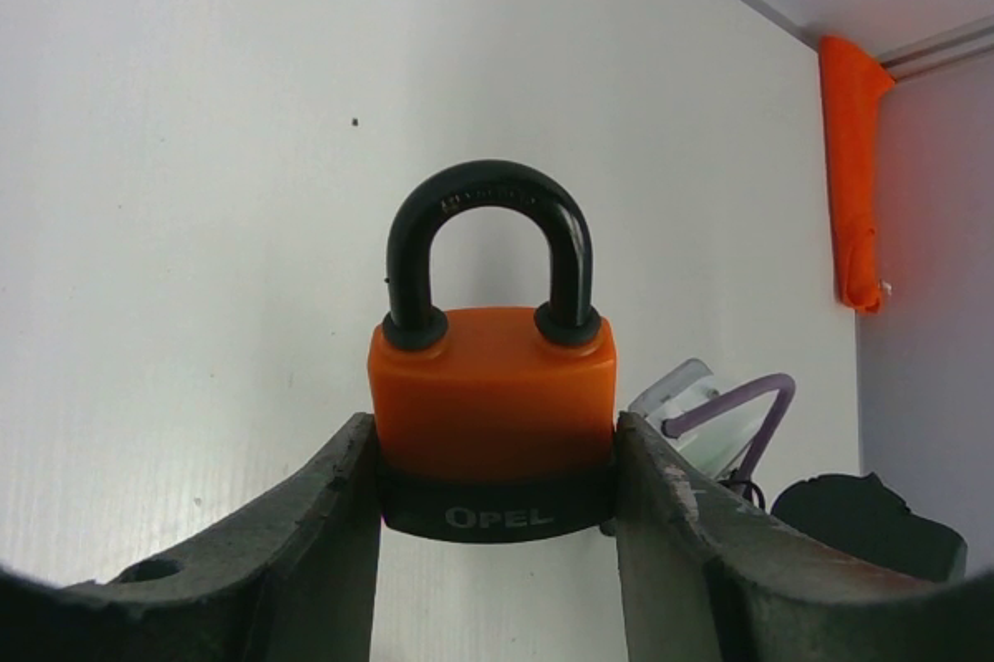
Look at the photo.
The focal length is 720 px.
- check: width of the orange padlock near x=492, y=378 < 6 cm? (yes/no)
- yes
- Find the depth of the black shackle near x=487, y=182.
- That's 10.2 cm.
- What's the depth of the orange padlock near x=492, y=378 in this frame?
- 11.5 cm.
